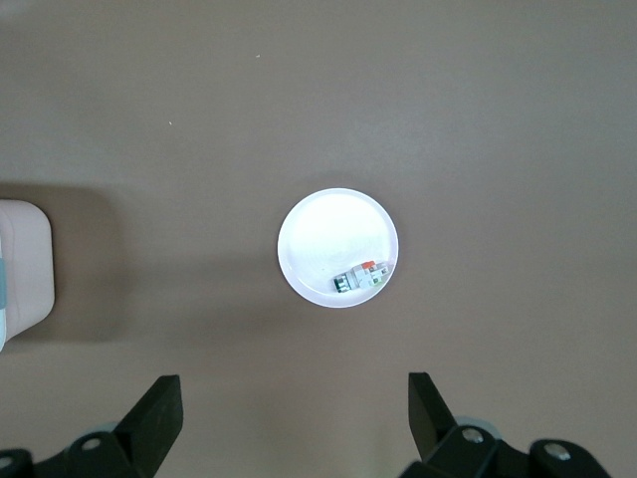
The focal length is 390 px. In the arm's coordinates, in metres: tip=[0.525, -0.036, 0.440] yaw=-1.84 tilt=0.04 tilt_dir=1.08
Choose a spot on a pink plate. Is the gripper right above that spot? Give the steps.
Pink plate: pixel (323, 239)
Where the gripper would land: (322, 248)
Offset right in the picture ≈ 0.003 m
Offset up in the picture ≈ 0.014 m
Picture right, in the arm's axes = (cos(yaw), sin(yaw)) = (cos(-1.84), sin(-1.84)) = (-0.266, -0.964)
Picture up, in the arm's axes = (-sin(yaw), cos(yaw)) = (0.964, -0.266)
Move = offset right × picture right + offset up × picture up = 0.003 × (-0.266, -0.964) + 0.014 × (0.964, -0.266) = (0.013, -0.007) m
Goal = tip + move = (0.525, -0.036) + (0.013, -0.007) = (0.538, -0.043) m
Length of the move = √(0.013² + (-0.007)²) = 0.015 m
Lined up (within 0.02 m)? 0.015 < 0.02, so yes
